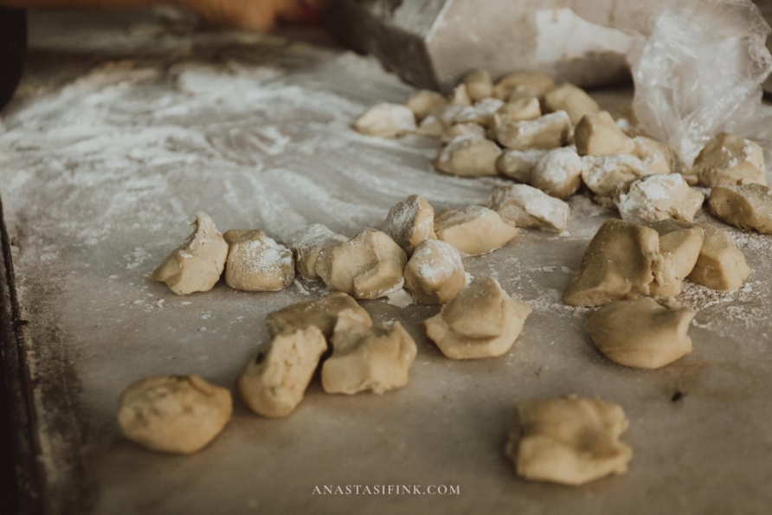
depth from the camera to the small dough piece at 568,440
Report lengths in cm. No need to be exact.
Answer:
Approx. 51 cm.
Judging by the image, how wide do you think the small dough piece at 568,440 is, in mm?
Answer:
Approx. 65 mm.
